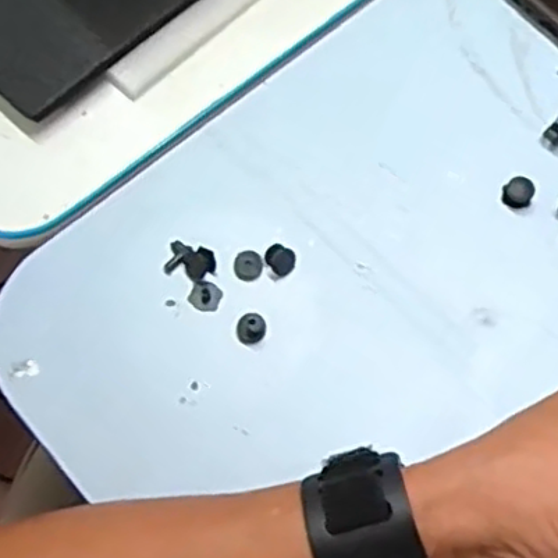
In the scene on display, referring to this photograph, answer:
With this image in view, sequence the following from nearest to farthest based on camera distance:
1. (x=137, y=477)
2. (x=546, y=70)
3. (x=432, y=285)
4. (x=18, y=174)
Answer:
(x=137, y=477), (x=432, y=285), (x=546, y=70), (x=18, y=174)

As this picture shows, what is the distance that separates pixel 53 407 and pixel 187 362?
0.193ft

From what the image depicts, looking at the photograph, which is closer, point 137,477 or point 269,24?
point 137,477

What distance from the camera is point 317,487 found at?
30.5cm

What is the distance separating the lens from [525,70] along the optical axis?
1.438 feet

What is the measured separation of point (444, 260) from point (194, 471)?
147mm

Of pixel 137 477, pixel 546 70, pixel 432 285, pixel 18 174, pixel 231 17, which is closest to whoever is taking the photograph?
pixel 137 477

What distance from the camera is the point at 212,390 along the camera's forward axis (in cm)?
37.2

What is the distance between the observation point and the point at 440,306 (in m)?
0.39

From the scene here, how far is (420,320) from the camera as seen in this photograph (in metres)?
0.39

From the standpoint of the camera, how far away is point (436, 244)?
1.316 ft

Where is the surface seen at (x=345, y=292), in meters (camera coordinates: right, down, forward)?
(0.030, 0.006, 0.392)

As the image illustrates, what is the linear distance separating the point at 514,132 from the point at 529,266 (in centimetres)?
7.2

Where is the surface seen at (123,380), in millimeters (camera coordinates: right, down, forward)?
(-66, 43, 370)

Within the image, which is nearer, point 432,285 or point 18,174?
point 432,285

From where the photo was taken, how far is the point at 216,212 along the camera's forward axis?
1.307ft

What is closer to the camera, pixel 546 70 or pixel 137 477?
pixel 137 477

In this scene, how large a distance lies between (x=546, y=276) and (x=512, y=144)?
0.07m

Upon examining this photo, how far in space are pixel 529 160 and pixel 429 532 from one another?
0.20m

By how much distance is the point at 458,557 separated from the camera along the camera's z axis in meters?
0.29

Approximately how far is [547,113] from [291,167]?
0.432 ft

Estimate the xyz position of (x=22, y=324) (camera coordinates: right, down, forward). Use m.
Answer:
(-0.111, 0.020, 0.376)

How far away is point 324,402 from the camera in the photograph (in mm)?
373
